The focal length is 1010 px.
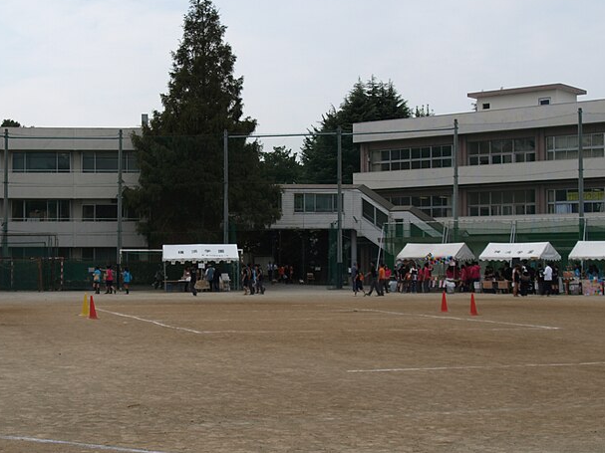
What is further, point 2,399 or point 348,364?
point 348,364

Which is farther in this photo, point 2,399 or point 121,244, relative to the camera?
point 121,244

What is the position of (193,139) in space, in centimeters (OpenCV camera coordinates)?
(-694, -554, 6403)

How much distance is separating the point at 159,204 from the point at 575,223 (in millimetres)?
25792

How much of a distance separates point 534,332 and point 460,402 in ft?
38.6

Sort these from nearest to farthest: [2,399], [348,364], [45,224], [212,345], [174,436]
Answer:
[174,436], [2,399], [348,364], [212,345], [45,224]

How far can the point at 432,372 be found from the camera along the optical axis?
14.8 meters

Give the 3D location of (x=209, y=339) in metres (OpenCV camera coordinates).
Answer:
(-1.93, 2.34, 20.83)

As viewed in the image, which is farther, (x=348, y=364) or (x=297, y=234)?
(x=297, y=234)

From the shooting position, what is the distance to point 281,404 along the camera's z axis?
11453 millimetres

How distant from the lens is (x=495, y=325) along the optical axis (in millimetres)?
25611

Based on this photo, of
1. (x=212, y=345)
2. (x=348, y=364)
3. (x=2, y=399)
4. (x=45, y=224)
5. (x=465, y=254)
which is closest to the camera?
(x=2, y=399)

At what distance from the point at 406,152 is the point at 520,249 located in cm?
2961

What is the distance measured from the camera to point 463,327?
81.6 ft

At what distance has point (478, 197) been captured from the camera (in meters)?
76.9

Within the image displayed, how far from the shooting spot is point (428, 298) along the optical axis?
46380 millimetres

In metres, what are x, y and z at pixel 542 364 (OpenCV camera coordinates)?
(3.71, 2.15, 15.98)

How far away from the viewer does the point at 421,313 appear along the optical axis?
31947mm

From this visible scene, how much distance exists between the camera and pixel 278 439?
925 centimetres

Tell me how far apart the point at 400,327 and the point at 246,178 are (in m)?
41.3

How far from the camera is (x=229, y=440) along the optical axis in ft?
30.1

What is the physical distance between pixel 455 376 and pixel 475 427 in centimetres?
423

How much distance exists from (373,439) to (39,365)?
764cm
